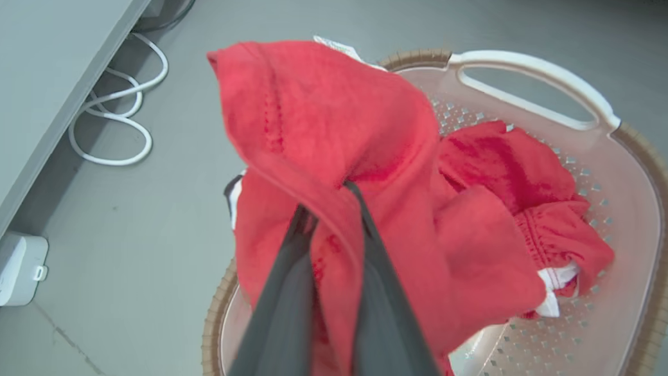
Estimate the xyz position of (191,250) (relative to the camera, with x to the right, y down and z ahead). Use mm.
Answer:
(-176, 78, 393)

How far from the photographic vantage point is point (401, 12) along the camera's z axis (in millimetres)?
407

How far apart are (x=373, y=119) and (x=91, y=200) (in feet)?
1.612

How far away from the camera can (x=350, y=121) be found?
9.6 centimetres

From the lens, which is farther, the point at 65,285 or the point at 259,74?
the point at 65,285

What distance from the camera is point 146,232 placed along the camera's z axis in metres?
0.410

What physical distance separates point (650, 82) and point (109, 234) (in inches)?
27.06

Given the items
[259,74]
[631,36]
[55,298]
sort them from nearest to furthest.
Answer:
[259,74] → [631,36] → [55,298]

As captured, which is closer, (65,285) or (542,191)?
(542,191)

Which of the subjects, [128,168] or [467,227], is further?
[128,168]

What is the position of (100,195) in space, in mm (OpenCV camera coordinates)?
(-327, 11, 437)

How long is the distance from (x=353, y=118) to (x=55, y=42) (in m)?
0.437

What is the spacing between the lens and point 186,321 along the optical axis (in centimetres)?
37.4

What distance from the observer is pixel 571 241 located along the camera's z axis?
20.4 centimetres

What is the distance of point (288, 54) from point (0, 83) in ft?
1.345

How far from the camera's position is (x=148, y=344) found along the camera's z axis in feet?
1.238

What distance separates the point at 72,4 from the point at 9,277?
14.02 inches

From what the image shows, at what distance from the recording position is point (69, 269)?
42.1 cm

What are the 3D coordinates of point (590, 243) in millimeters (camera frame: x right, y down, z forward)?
(170, 37, 203)

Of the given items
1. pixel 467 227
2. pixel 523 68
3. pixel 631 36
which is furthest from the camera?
pixel 631 36

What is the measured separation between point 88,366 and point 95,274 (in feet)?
0.357

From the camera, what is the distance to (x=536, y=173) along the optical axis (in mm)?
230

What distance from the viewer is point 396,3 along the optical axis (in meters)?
0.412
